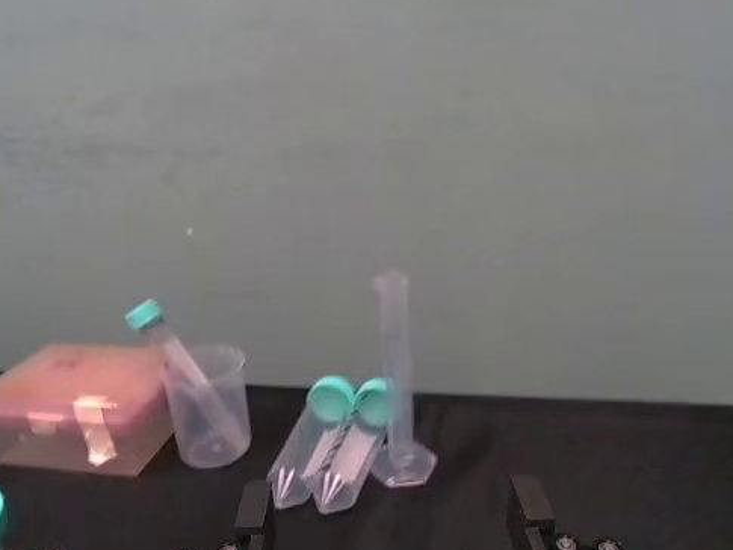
the spot at pixel (x=58, y=509) depth - 365 millimeters
measured depth of the spot at pixel (x=685, y=95) - 591 millimeters
camera range to the spot at pixel (x=195, y=280) - 772 millimeters
camera depth of the spot at pixel (x=689, y=30) - 572 millimeters
camera depth of the spot at pixel (x=513, y=316) - 703 millimeters
